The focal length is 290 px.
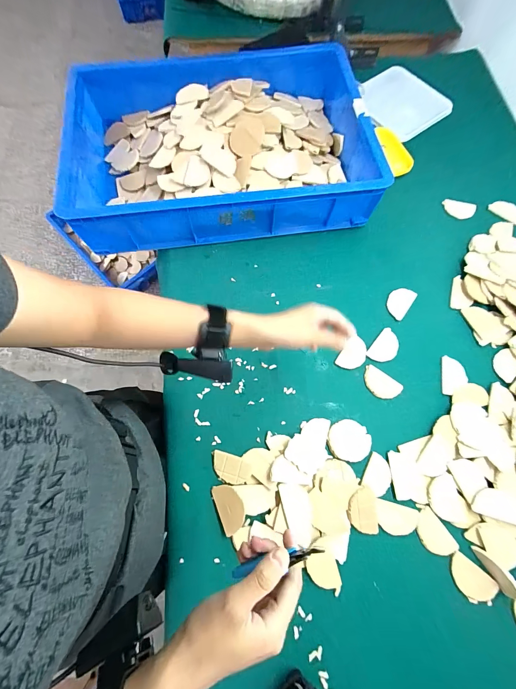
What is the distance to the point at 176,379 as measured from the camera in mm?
511

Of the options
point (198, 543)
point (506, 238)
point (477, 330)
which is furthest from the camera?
point (506, 238)

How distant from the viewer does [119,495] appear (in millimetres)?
277

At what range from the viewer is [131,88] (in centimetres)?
66.7

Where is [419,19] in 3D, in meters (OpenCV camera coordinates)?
(0.603, -1.215, 1.076)

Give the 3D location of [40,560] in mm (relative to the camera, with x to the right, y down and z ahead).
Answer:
(-127, 126, 167)

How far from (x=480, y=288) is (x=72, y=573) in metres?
0.736

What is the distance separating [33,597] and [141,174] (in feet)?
2.330

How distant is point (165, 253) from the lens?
1.994 ft

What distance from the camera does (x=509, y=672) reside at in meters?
0.405

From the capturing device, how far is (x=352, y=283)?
590 millimetres

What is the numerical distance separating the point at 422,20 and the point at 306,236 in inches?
46.89

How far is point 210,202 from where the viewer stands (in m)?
0.506

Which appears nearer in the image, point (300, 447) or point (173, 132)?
point (300, 447)

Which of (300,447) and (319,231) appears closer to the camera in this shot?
(300,447)

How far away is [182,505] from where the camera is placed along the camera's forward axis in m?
0.453

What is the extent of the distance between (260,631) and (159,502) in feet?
0.619

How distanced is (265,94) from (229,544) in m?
0.937

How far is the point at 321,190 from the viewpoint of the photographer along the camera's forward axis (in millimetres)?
519

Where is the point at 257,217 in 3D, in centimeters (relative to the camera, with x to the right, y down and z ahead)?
(0.0, -25.4, 57.5)

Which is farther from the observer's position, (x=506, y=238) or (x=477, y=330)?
(x=506, y=238)

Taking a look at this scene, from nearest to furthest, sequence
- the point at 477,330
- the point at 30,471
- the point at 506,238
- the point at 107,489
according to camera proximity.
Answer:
the point at 30,471, the point at 107,489, the point at 477,330, the point at 506,238

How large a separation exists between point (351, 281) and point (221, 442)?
403 millimetres
